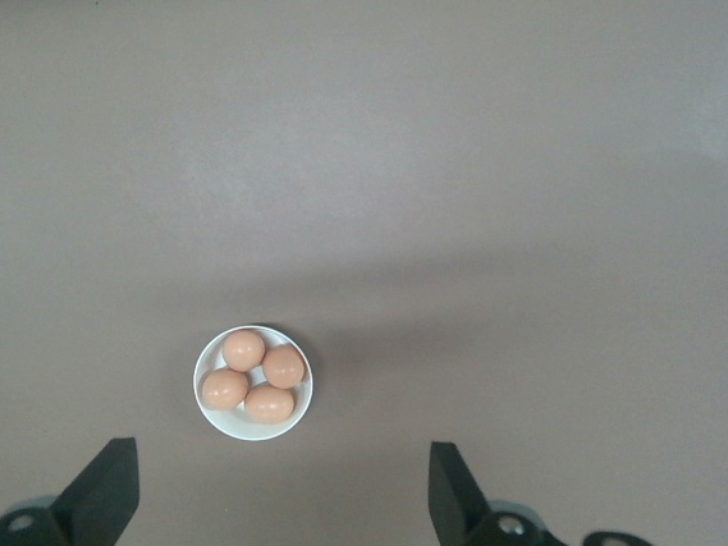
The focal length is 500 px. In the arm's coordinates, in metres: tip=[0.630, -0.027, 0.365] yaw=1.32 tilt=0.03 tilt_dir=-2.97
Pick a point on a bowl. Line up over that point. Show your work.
Bowl: at (252, 384)
Going straight down, the gripper lands at: (313, 299)
Error right in the image ≈ -0.064 m
Error up in the image ≈ -0.086 m
Image right, in the arm's axes = (cos(yaw), sin(yaw)) = (cos(1.32), sin(1.32)) = (0.248, 0.969)
Image up, in the arm's axes = (-sin(yaw), cos(yaw)) = (-0.969, 0.248)
Move = error right × image right + error up × image up = -0.064 × (0.248, 0.969) + (-0.086) × (-0.969, 0.248) = (0.067, -0.083) m
Goal = tip + move = (0.630, -0.027) + (0.067, -0.083) = (0.697, -0.110) m
Distance to move = √(0.067² + (-0.083)²) = 0.107 m
Lined up to begin with (within 0.02 m)? 0.107 ≥ 0.02, so no
